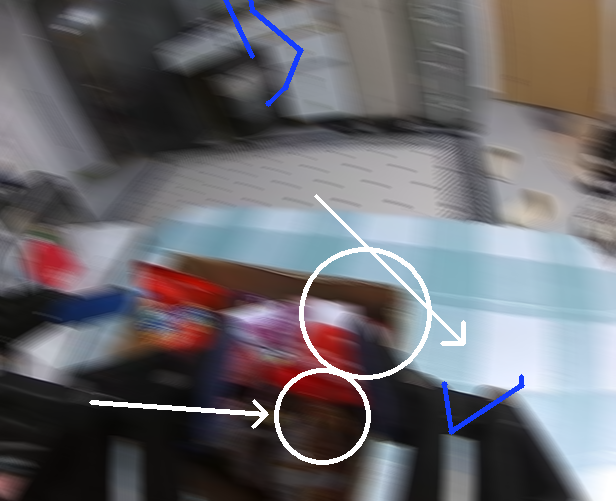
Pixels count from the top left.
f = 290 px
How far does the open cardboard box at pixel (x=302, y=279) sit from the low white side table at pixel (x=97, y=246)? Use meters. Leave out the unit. 0.84
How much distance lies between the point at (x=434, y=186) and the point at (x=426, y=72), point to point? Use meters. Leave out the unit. 0.65
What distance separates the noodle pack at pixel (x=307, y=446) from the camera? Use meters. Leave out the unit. 0.14
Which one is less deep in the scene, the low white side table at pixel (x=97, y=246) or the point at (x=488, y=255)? point at (x=488, y=255)
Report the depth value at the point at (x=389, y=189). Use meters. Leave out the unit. 1.26
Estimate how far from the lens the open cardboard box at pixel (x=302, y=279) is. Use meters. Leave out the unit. 0.21
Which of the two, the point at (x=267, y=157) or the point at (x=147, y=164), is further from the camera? point at (x=147, y=164)
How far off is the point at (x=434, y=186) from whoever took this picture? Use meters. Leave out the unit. 1.19
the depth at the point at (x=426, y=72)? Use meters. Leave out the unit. 1.23
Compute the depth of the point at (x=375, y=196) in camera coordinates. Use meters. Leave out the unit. 1.26
